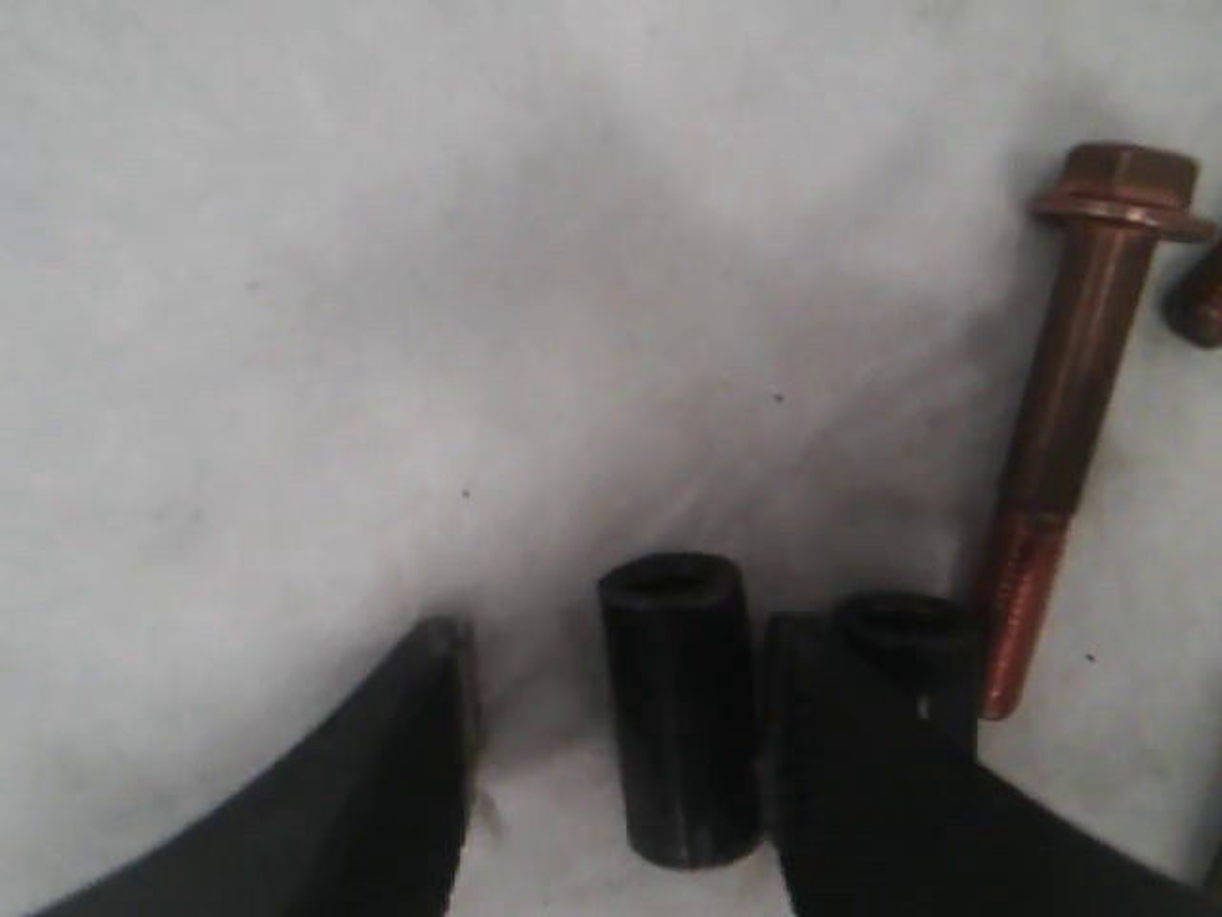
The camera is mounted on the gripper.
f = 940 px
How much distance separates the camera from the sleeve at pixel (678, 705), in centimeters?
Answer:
10.8 cm
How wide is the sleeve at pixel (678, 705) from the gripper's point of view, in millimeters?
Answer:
17 mm
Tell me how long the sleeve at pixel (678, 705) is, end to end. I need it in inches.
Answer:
1.4 in
